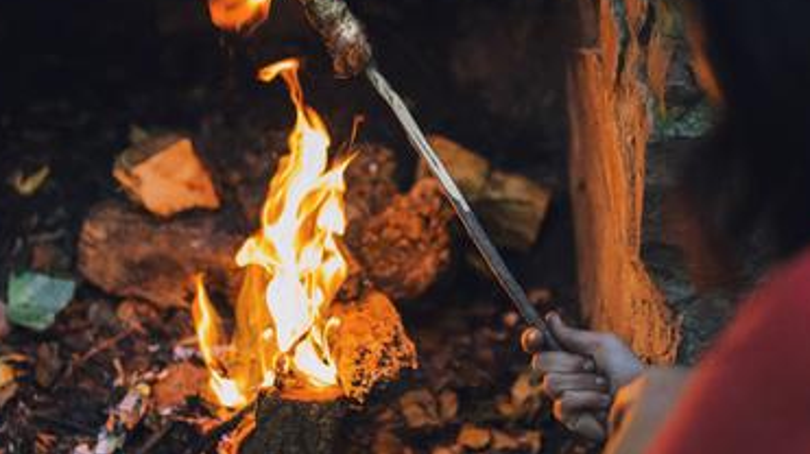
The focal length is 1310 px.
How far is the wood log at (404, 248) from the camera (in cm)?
317.6
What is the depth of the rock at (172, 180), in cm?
333.8
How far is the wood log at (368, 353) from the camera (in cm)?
290.2
